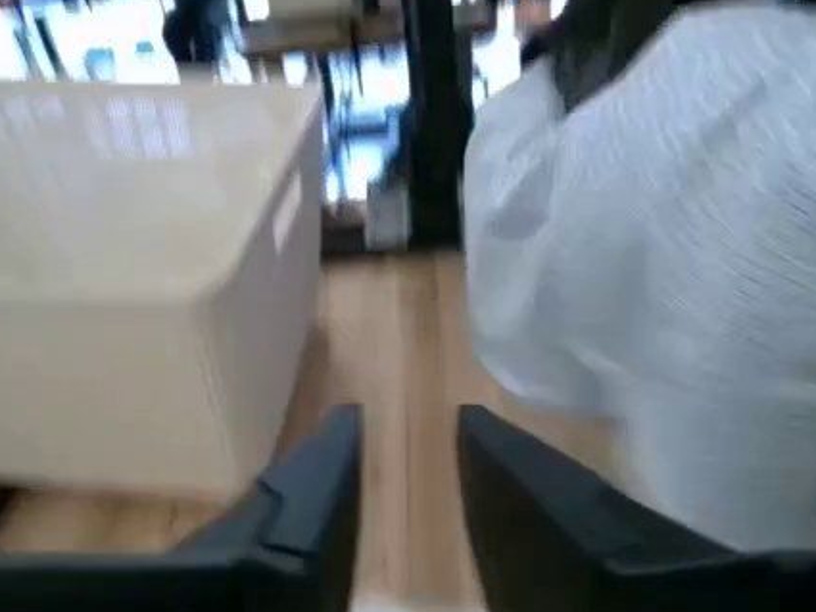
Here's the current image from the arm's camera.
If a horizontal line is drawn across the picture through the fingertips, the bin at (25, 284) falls above it.
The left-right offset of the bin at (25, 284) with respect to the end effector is 18.4 cm left.
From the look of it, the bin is 32.4 cm from the camera.
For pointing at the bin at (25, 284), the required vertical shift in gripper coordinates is down.
